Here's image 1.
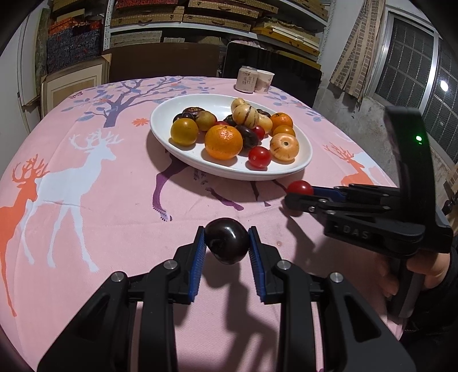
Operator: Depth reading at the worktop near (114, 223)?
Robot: Roughly 14cm.
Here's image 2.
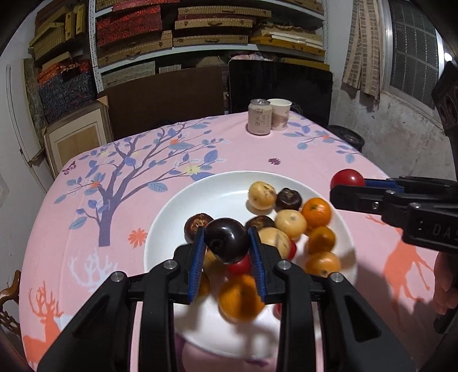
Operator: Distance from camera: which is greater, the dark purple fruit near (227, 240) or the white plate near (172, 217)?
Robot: The white plate.
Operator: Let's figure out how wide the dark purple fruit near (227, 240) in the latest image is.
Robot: Roughly 3cm.
